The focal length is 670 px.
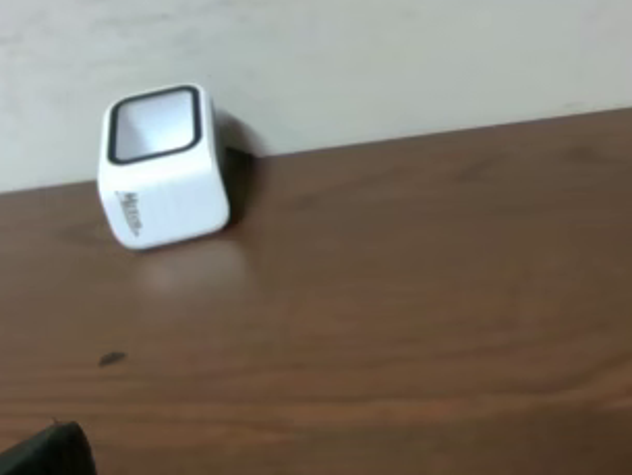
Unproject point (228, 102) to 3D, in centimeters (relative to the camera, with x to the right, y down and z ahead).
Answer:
(-7.5, -12.2, 62.4)

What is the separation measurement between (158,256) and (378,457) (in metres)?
0.27

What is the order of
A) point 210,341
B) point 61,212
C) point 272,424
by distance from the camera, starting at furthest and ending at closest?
point 61,212, point 210,341, point 272,424

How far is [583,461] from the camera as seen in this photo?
0.905ft

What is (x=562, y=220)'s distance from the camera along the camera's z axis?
0.43 metres

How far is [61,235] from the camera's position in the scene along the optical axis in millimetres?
598

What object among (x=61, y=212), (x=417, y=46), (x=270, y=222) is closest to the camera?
(x=270, y=222)

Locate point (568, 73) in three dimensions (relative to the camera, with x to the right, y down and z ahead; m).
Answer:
(0.218, -0.142, 0.554)

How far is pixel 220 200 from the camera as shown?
519 millimetres

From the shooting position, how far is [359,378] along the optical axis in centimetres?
35.8

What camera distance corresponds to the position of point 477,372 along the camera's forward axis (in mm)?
337

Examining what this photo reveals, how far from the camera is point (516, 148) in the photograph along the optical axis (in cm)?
54.1

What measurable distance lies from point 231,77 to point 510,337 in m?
0.37

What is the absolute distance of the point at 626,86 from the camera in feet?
1.80

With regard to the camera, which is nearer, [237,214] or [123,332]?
[123,332]

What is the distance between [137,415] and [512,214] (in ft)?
0.88

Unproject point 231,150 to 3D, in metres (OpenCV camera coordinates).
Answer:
(-0.076, -0.082, 0.649)

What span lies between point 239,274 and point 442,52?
0.26 metres

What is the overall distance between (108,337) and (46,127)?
0.30 m

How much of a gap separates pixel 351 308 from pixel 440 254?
72 millimetres

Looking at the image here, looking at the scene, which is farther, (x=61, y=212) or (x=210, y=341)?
(x=61, y=212)

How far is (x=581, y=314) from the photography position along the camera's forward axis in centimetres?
35.3

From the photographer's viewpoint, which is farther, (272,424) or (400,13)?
(400,13)
